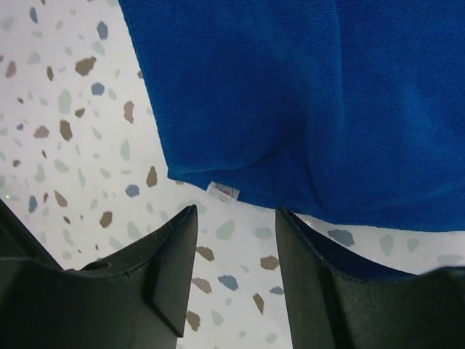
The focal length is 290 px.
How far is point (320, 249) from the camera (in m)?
0.088
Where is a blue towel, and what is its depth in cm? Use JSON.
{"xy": [320, 107], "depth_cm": 17.7}
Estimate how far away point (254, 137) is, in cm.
19.6
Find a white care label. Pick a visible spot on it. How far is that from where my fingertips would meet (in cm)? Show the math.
Where the fingertips would meet: at (235, 213), depth ≈ 14.9 cm
White care label: at (225, 193), depth ≈ 23.4 cm
Ahead = object depth - fingertip depth = 23.4 - 14.9 = 8.5 cm
Right of the fingertips ≈ -0.9 cm
Down from the fingertips ≈ -0.6 cm
Straight-line distance = sqrt(ahead^2 + right^2 + down^2) = sqrt(8.5^2 + (-0.9)^2 + (-0.6)^2) = 8.6 cm
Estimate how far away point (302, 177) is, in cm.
20.0
